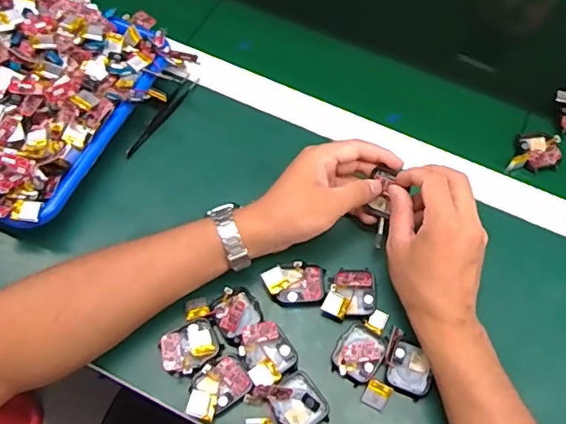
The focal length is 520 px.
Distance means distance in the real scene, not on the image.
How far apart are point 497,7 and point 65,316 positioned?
3.597 feet

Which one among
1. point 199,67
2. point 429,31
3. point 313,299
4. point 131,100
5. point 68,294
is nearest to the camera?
point 68,294

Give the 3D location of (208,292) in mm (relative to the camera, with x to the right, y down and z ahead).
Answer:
(-65, 70, 457)

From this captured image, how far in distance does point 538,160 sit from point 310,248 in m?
0.252

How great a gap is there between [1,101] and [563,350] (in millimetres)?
533

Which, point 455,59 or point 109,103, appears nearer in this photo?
point 109,103

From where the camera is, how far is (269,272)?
45.6cm

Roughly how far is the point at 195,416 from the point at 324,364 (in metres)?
0.110

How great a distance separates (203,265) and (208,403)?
10.8 cm

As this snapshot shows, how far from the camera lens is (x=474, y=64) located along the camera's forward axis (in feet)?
3.703

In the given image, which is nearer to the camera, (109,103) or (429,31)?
(109,103)

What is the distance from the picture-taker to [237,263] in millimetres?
432

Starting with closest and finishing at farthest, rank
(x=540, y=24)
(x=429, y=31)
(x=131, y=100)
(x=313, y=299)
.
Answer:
(x=313, y=299)
(x=131, y=100)
(x=540, y=24)
(x=429, y=31)

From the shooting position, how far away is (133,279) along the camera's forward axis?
0.411 metres

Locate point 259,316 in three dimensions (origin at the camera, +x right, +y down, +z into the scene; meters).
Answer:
(-0.019, 0.088, 0.444)

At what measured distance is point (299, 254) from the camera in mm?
469

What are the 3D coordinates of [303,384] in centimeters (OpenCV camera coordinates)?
(1.7, 14.1, 42.7)

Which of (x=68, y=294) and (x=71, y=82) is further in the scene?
(x=71, y=82)

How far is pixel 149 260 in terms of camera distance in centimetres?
41.4

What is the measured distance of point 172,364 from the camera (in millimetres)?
427

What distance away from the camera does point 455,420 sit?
37.6 centimetres

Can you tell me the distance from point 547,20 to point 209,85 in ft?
2.823

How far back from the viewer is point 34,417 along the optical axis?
1051 millimetres
